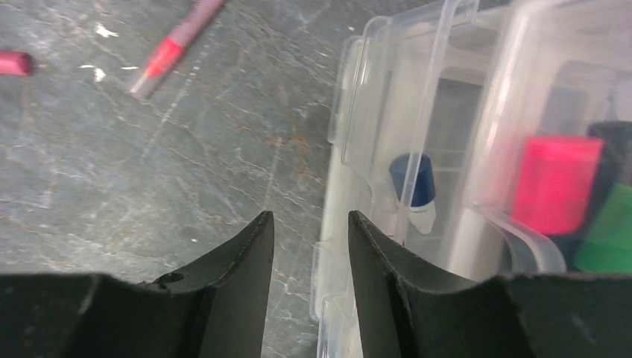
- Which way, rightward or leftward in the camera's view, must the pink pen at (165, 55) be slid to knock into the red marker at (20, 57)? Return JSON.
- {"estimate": "leftward"}
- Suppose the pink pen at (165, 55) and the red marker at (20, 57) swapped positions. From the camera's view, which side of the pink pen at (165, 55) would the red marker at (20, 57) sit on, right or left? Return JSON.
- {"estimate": "right"}
